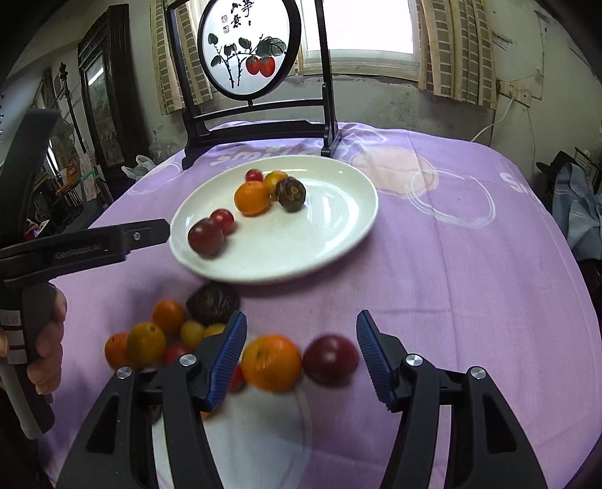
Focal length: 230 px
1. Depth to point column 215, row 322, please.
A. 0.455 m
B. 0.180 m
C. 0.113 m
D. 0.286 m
B
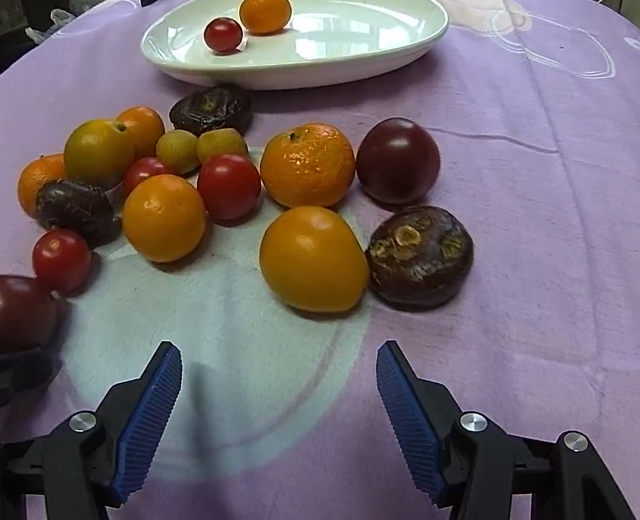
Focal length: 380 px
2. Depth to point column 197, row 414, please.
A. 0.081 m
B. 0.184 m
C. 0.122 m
C
